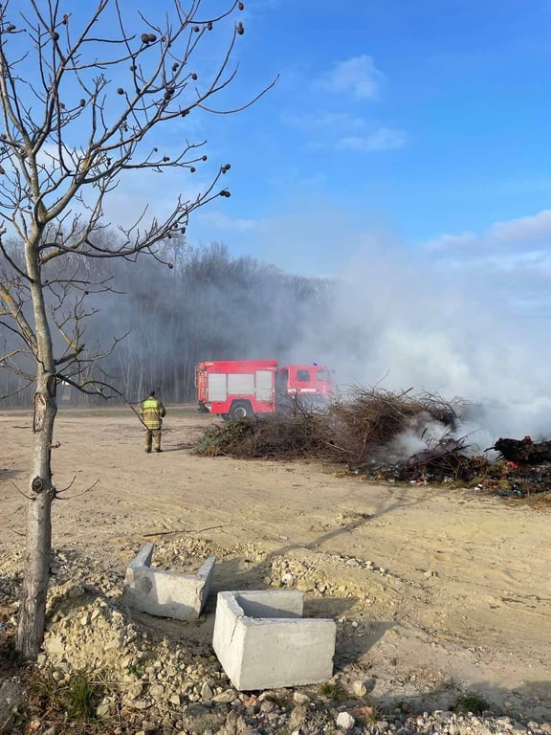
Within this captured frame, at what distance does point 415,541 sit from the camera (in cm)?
647

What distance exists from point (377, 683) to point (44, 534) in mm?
2184

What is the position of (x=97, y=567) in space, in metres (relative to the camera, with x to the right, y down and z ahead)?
(-1.60, 1.80, 5.07)

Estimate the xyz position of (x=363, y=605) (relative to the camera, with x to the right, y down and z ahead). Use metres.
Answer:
(0.71, 1.92, 4.57)

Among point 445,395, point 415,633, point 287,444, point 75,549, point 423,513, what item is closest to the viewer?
point 415,633

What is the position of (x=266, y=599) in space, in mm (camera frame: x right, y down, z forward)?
(-62, 1581, 3859)

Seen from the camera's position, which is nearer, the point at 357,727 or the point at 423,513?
the point at 357,727

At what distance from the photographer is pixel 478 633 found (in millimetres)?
4215

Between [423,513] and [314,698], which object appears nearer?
[314,698]

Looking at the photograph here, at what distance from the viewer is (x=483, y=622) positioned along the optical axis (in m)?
4.41

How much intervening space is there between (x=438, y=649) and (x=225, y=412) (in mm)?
18162

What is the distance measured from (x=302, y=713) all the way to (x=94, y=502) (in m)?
5.83

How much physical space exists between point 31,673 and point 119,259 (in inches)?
1212

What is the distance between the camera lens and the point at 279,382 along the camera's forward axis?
845 inches

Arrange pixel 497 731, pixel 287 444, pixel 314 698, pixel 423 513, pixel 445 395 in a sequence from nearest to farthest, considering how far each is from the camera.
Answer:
pixel 497 731 < pixel 314 698 < pixel 423 513 < pixel 287 444 < pixel 445 395

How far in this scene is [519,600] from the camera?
4867 mm

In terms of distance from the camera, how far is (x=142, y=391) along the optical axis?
32250mm

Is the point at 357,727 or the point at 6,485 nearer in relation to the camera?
the point at 357,727

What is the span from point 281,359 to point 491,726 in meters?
31.0

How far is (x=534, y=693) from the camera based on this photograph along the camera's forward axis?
3.36 metres

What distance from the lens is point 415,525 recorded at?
712cm

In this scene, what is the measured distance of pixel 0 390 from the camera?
28.5 m

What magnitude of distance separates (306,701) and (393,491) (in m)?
6.47
